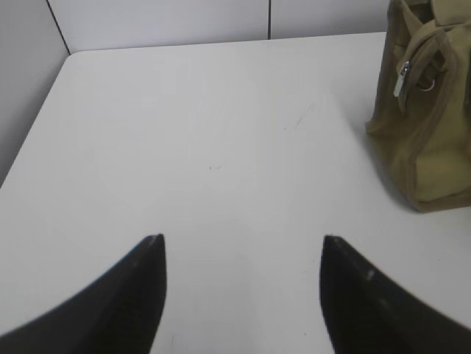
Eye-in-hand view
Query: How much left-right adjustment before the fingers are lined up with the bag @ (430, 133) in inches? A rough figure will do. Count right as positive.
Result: 8
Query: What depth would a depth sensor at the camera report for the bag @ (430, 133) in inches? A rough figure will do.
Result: 14
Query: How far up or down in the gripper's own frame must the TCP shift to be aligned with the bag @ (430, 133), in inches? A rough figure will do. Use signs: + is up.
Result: -1
